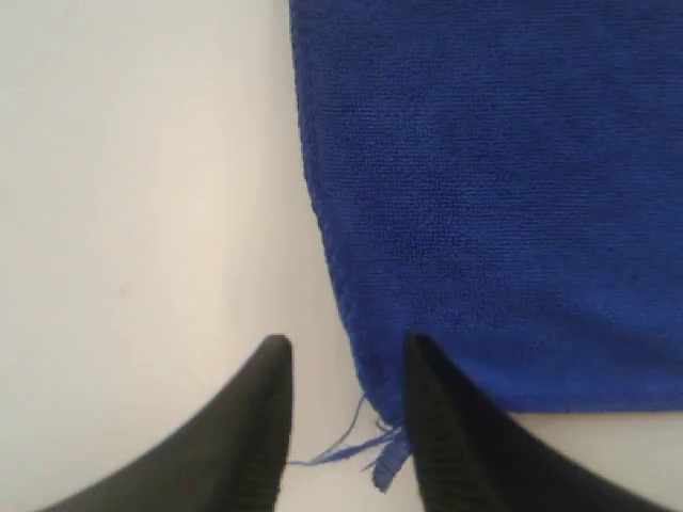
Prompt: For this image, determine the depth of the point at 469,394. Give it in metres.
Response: Depth: 0.088 metres.

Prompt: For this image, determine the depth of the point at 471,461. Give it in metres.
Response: Depth: 0.069 metres.

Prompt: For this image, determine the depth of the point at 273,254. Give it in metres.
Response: Depth: 0.153 metres.

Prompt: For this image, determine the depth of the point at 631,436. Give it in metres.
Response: Depth: 0.155 metres.

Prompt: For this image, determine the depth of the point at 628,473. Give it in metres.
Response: Depth: 0.156 metres.

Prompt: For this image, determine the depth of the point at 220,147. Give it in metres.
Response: Depth: 0.152 metres.

